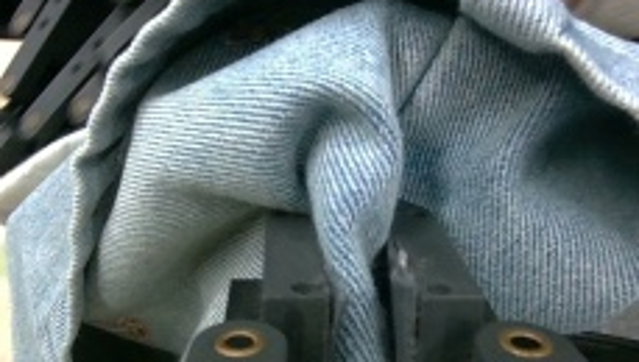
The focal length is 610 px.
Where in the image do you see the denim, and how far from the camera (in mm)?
(484,135), 102 millimeters
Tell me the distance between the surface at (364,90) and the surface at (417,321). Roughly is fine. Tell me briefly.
33 millimeters
